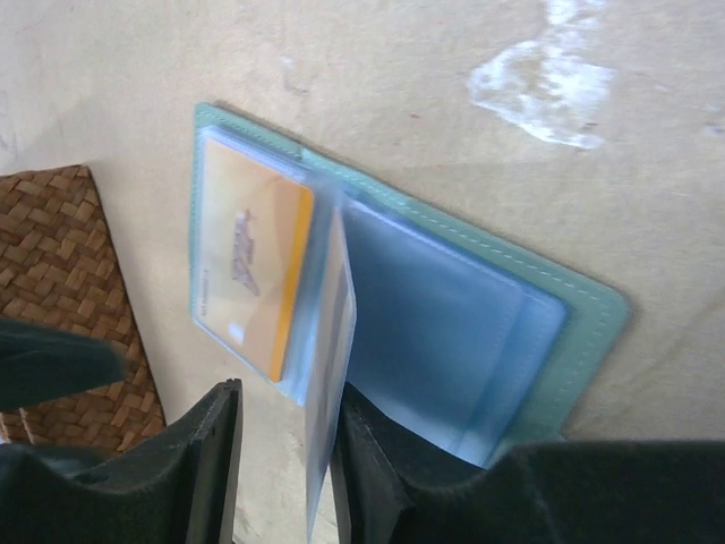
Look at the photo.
Q: What is the fingertip distance to the yellow card at (256, 203)? [inches] Digits only.
A: 2.7
Q: From the fingertips, how far forward (along the gripper axis) is the basket at (10, 231)? [inches] Digits only.
A: 5.5
Q: Relative to where the hand is now, is the basket at (10, 231) left or right?
A: left
